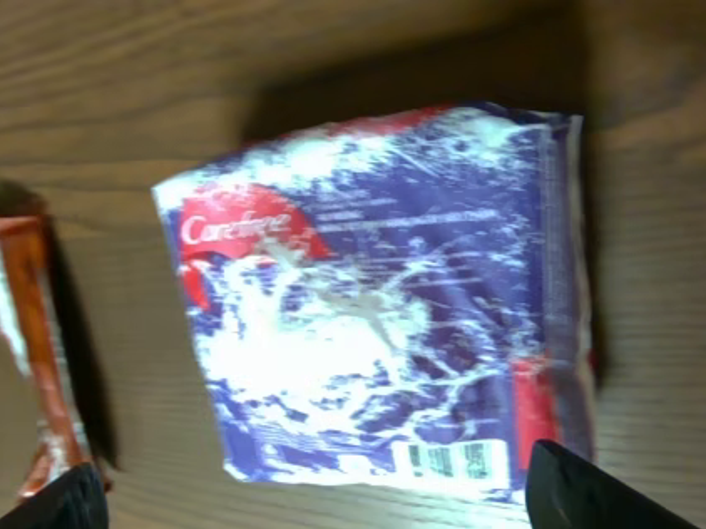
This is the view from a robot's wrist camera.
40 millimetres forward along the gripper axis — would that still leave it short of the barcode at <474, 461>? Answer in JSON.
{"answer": true}
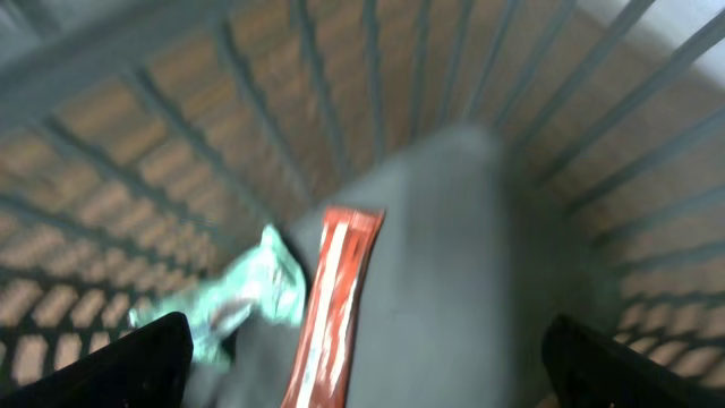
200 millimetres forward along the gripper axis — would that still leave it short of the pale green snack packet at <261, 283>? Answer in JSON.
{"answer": false}
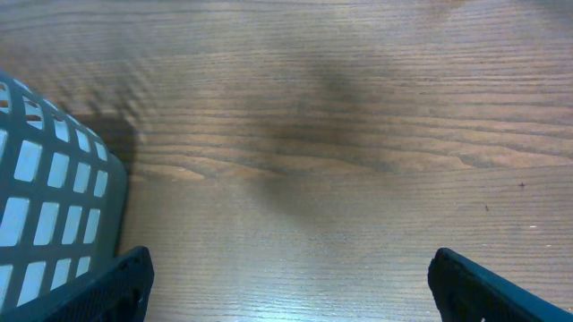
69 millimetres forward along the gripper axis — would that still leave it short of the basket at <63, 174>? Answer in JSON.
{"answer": true}
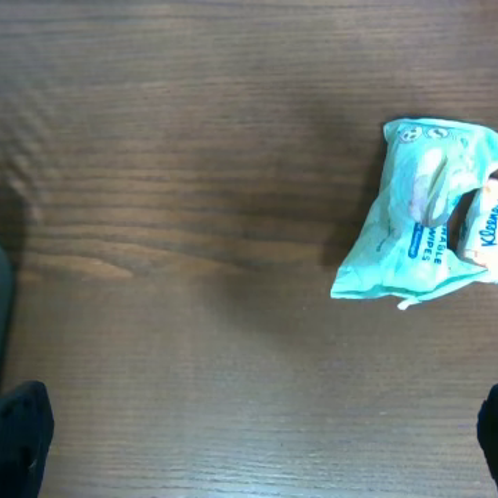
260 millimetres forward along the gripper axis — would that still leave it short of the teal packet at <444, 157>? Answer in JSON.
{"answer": false}
